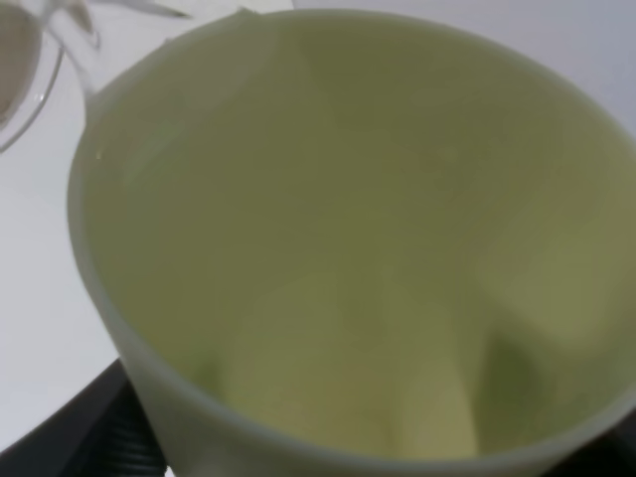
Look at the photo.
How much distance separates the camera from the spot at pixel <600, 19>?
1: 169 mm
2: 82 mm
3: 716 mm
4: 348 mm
4
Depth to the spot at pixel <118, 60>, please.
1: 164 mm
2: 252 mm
2
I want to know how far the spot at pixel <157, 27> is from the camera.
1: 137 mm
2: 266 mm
2
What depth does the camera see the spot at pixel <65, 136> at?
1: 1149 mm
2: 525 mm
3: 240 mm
3
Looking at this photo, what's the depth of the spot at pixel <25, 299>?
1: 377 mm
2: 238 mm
2
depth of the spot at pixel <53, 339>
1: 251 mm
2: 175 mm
1
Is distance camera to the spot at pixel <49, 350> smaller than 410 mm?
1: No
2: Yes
2
